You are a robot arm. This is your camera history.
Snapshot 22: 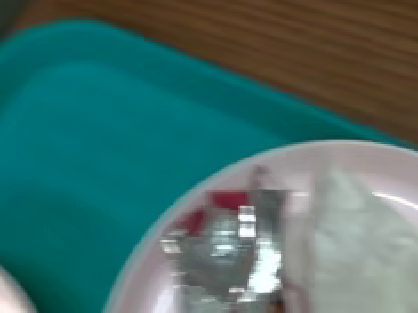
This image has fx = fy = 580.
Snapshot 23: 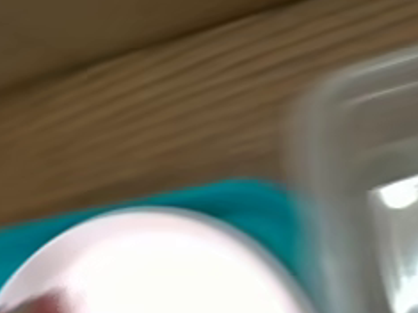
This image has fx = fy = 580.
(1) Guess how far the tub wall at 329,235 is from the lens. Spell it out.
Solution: Seventeen centimetres.
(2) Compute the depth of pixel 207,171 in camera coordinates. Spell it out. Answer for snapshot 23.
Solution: Thirty centimetres.
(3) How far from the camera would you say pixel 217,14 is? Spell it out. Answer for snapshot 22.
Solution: Thirty centimetres.
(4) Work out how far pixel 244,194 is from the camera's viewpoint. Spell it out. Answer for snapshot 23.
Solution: Twenty-seven centimetres.
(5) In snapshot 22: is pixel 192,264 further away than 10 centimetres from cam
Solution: Yes.
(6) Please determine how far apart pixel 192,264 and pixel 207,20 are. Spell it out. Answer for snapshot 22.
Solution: Fourteen centimetres.
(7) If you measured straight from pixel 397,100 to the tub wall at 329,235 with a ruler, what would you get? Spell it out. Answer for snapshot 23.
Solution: Five centimetres.
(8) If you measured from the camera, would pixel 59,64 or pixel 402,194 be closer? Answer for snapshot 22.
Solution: Pixel 402,194.
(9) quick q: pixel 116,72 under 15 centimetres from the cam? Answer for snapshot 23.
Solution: No.
